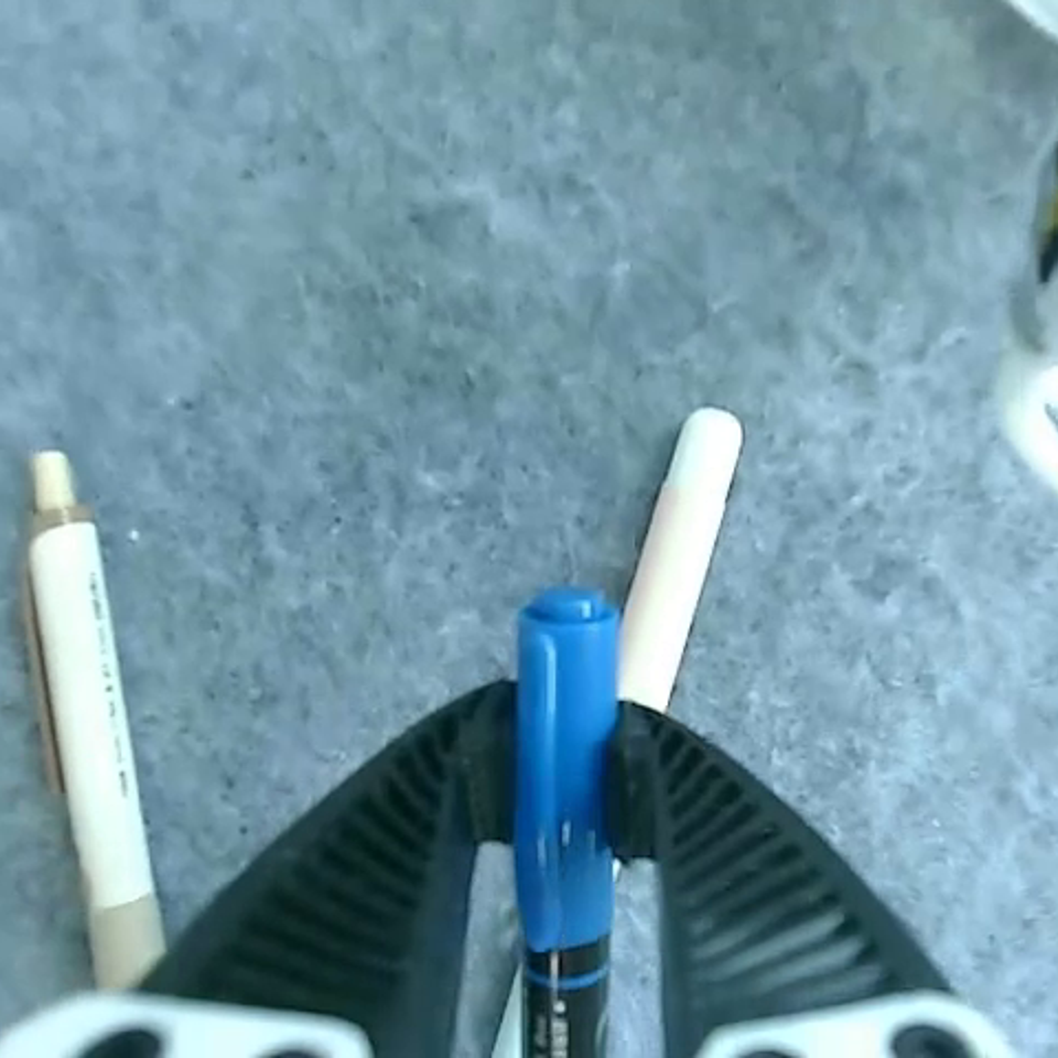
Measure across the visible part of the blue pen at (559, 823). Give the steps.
Physical size ≈ 1.1 cm
Opposite edges: (514, 822), (604, 824)
Size in pixels = √((604 − 514)² + (824 − 822)²) = 90 px
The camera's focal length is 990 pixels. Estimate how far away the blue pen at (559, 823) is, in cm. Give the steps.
Depth = focal length × physical size / size in pixels = 990 × 1.1 / 90 = 12.1 cm
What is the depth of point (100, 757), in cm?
16.6
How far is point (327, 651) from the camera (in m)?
0.178
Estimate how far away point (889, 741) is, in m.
0.186
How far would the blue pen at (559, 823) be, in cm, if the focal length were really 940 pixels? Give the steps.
Depth = focal length × physical size / size in pixels = 940 × 1.1 / 90 = 11.5 cm
